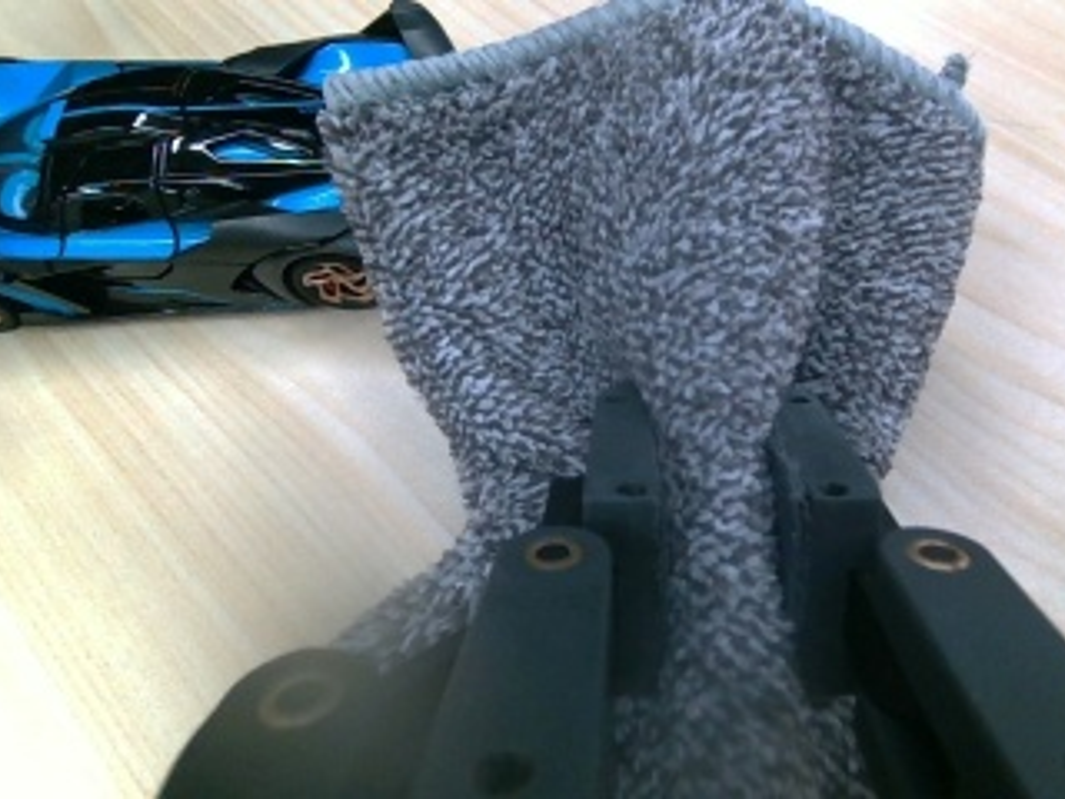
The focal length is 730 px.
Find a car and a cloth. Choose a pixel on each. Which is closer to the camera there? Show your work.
Car: at (134, 158), depth ≈ 15.7 cm
Cloth: at (650, 214), depth ≈ 9.2 cm
Comparison: 9.2 < 15.7
Closer: cloth
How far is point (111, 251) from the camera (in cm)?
15.7
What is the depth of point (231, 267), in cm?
16.1
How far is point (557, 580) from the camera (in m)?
0.06
